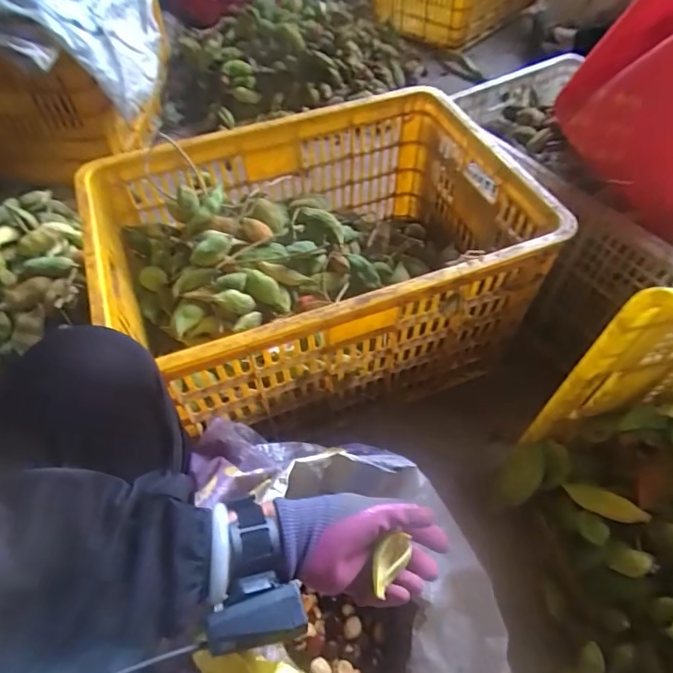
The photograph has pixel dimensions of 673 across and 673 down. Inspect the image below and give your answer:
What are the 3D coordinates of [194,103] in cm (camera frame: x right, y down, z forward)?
(-41.7, -67.9, 138.8)

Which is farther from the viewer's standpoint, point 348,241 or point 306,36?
point 306,36

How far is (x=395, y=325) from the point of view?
0.60 meters

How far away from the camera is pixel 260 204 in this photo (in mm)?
722

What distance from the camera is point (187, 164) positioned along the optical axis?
0.72m

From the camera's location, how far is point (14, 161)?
1131 mm

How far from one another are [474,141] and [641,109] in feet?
0.73

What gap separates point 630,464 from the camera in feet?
2.05

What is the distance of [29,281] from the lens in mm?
754

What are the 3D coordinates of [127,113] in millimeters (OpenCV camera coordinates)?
(-444, -469, 996)

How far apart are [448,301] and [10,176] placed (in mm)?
1155

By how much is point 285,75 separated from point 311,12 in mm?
186

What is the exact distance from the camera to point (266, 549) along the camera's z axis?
329 mm

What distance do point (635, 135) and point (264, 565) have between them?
754mm

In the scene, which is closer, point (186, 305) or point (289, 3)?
point (186, 305)

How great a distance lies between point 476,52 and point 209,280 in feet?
4.91

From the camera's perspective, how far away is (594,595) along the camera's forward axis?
0.57 metres

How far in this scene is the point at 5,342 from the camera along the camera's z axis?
73.2 centimetres

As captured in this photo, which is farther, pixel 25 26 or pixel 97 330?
pixel 25 26

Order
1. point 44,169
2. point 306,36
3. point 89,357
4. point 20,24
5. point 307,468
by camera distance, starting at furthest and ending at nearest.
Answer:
point 306,36 → point 44,169 → point 20,24 → point 307,468 → point 89,357

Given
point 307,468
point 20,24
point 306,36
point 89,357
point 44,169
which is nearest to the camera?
point 89,357

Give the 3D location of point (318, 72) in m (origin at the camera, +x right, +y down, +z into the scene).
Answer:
(-0.051, -0.738, 1.337)

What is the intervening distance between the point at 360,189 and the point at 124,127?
25.93 inches
